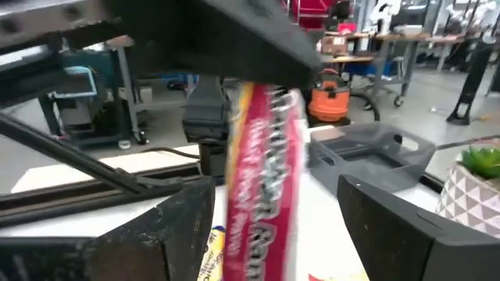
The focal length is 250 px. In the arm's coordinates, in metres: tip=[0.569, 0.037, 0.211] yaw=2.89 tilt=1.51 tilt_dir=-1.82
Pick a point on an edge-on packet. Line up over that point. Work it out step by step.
Edge-on packet: at (262, 179)
Spot straight below the gripper: (275, 184)
Gap right in the image ~ -0.006 m
Gap up in the image ~ -0.010 m
Image right, in the arm's axes = (cos(yaw), sin(yaw)) = (cos(2.89), sin(2.89)) = (-0.969, 0.249)
Image up, in the arm's axes = (-sin(yaw), cos(yaw)) = (-0.249, -0.969)
Move = gap right * image right + gap up * image up = -0.006 * (-0.969, 0.249) + (-0.010) * (-0.249, -0.969) = (0.008, 0.008) m
Goal = tip + move = (0.569, 0.037) + (0.008, 0.008) = (0.577, 0.045) m
Length of the move = sqrt(0.008**2 + 0.008**2) = 0.011 m
Lined up before the move (within 0.02 m)? 0.011 < 0.02, so yes
